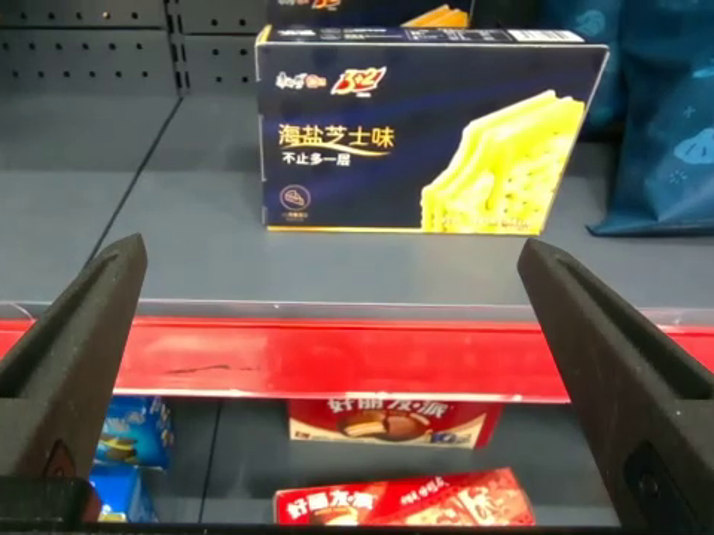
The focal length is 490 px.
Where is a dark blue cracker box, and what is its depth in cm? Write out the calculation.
Pixel: (432, 134)
Edges: (261, 116), (582, 122)
Apparent span = √((582 − 261)² + (122 − 116)²) = 321 px
Real span ≈ 15.9 cm
Distance from the camera = focal length × real span / apparent span = 490 × 15.9 / 321 = 24.3 cm
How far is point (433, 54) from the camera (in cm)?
22.3
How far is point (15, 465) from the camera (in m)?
0.063
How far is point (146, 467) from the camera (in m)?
0.592
